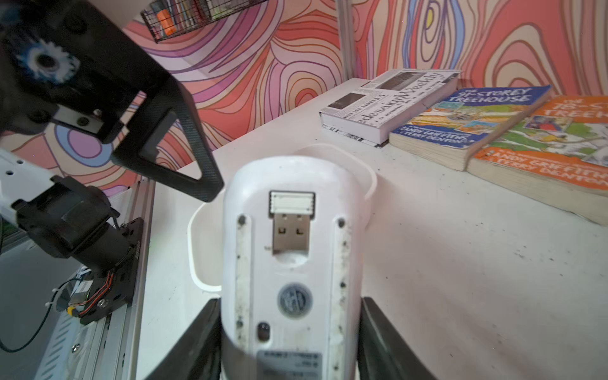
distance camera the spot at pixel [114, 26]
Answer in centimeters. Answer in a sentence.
The z-distance from the camera to the spot at pixel [114, 26] is 11.6 cm.

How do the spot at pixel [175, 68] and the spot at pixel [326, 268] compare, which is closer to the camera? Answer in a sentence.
Of the spot at pixel [175, 68] and the spot at pixel [326, 268], nearest the camera position is the spot at pixel [326, 268].

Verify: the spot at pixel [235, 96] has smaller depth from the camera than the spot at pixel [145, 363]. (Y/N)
N

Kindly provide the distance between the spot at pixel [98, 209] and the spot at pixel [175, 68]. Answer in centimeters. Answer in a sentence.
In the real scene, the spot at pixel [98, 209] and the spot at pixel [175, 68] are separated by 40.7 cm, point to point.

